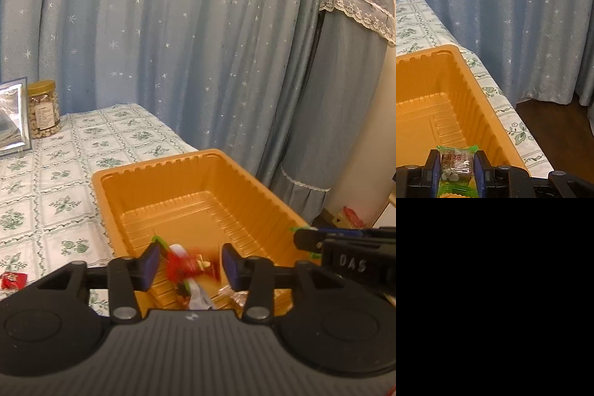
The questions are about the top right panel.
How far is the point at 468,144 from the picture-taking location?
0.295 m

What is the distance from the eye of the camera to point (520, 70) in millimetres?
1251

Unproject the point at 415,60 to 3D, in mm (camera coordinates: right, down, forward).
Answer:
(-111, -55, 337)

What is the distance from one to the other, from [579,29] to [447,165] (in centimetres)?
115.9

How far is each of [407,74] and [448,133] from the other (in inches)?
4.18

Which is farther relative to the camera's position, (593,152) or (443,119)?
(593,152)

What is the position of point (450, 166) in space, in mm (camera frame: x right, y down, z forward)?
(-23, 35, 125)

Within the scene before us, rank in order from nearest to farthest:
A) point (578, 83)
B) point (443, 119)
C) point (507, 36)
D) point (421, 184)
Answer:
point (421, 184)
point (443, 119)
point (507, 36)
point (578, 83)

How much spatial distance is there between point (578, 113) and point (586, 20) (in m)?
0.557

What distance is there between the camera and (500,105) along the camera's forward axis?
0.352 metres

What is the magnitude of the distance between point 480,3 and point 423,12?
36.7 cm

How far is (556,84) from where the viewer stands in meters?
1.363

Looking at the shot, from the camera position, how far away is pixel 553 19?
3.744 ft

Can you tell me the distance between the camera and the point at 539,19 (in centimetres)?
112.6

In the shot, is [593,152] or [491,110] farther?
[593,152]

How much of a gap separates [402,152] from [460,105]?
9.5 centimetres

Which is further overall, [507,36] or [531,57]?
[531,57]

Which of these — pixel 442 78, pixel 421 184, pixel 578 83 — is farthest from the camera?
pixel 578 83

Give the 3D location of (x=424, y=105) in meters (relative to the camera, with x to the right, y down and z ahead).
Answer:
(-0.102, 0.010, 0.350)

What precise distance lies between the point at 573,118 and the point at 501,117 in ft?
3.759

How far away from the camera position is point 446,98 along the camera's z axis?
0.362 m

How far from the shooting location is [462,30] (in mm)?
971

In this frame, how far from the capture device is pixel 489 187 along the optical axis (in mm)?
94
